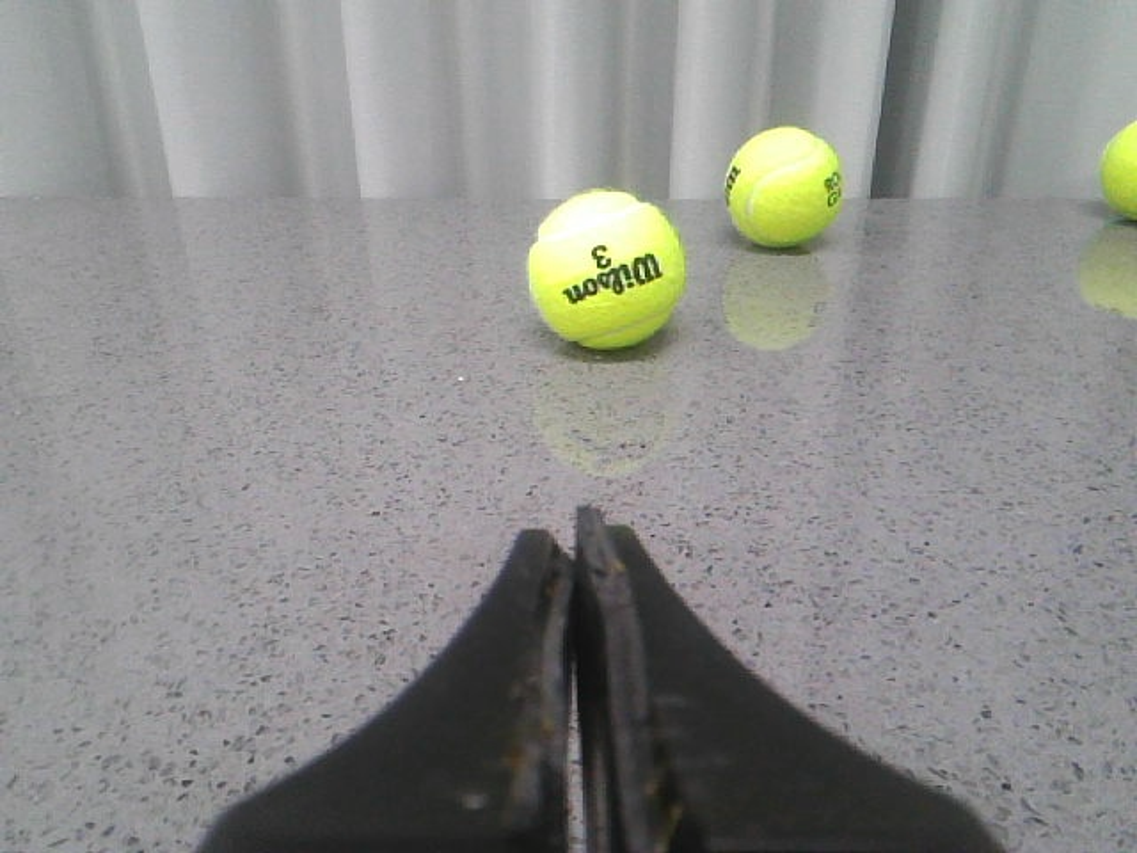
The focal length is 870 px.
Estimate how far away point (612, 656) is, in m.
0.084
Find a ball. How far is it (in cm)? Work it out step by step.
Location: (606, 256)
Endpoints: (606, 191), (606, 349)
Size in pixels = 349 - 191 = 158 px
True size ≈ 6.6 cm
Depth = focal length · true size / size in pixels = 870 · 6.6 / 158 = 36.3 cm
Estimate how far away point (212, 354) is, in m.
0.384
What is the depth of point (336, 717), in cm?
19.7
